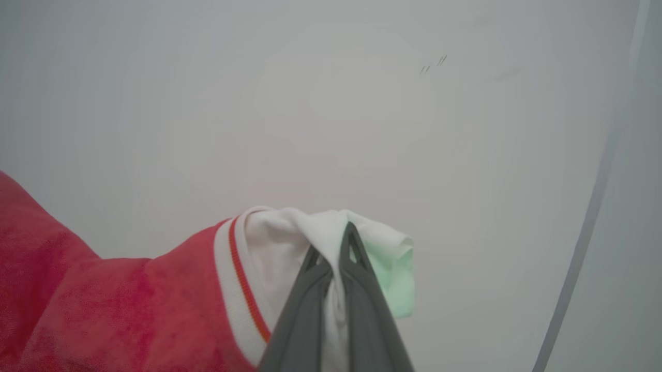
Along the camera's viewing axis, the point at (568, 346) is 38.2 centimeters out.
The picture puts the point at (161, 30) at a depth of 44.6 centimeters.
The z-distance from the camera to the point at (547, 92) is 37.2 centimeters.
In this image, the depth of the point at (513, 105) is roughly 37.8 centimeters.
